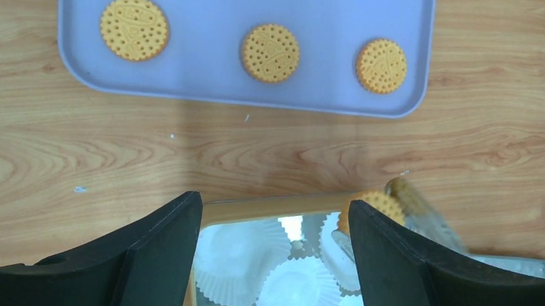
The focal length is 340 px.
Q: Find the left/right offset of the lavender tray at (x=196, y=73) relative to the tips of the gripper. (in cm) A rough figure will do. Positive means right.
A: -7
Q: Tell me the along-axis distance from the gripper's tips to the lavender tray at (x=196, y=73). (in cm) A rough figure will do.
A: 15
